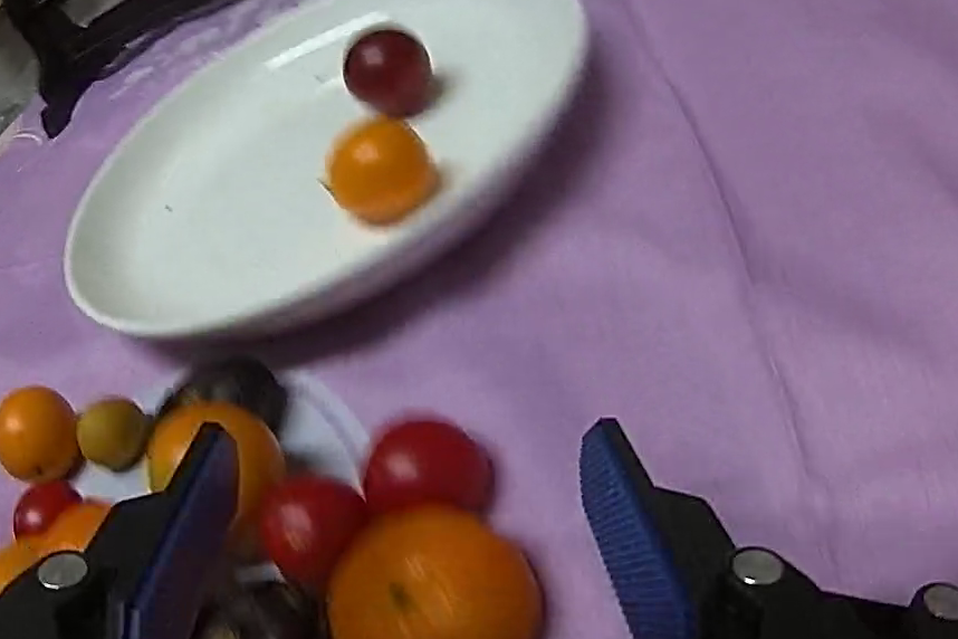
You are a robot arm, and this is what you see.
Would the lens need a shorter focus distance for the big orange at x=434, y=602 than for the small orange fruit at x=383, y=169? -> yes
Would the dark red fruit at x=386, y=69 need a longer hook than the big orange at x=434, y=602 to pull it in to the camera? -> yes
